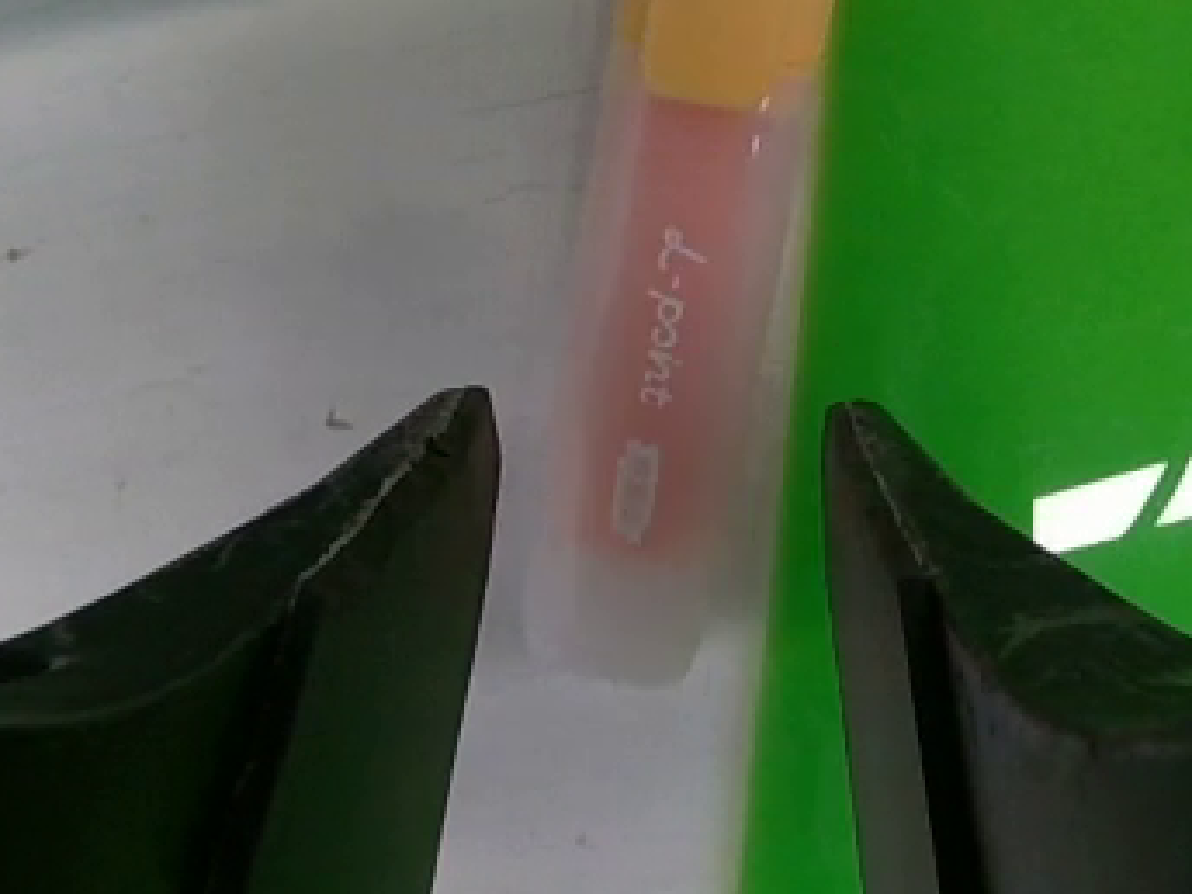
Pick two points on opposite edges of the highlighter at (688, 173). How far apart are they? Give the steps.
True size ≈ 2.3 cm
Opposite edges: (595, 159), (797, 191)
Apparent size = √((797 - 595)² + (191 - 159)²) = 205 px
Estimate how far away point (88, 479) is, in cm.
18.3
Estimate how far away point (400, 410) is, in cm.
17.5
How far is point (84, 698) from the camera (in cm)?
6.8
